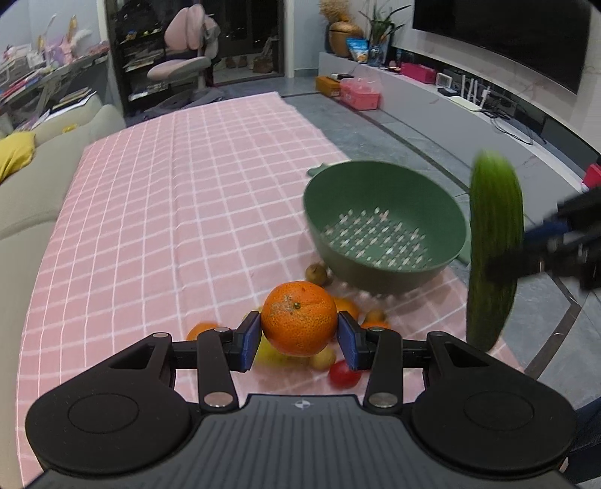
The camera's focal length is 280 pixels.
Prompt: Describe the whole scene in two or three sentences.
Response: A black gripper holds an orange above a table covered with a pink checked cloth, where more fruit and a green colander sit. At the right, another dark gripper holds a long green vegetable that looks like a cucumber. Behind the table is a room with a pale sofa, a pink office chair and a large screen on the wall.

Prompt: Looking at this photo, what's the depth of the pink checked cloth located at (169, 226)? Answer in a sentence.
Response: The distance from the camera to the pink checked cloth located at (169, 226) comes out to 39.5 cm.

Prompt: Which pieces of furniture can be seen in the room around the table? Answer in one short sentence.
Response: There is a pale sofa, a pink office chair, a cluttered desk and a long low bench under the screen.

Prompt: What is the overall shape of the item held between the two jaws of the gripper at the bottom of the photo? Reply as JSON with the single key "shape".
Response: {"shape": "round"}

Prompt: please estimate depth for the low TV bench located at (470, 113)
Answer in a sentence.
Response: The camera depth at the low TV bench located at (470, 113) is 118.0 cm.

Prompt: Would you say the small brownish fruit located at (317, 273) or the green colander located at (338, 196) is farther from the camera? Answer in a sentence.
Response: When the small brownish fruit located at (317, 273) and the green colander located at (338, 196) are compared by camera distance, the farther is the green colander.

